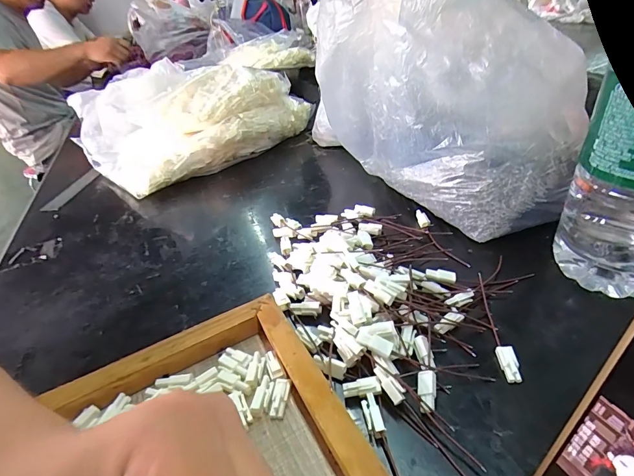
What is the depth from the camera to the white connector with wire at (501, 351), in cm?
29.0
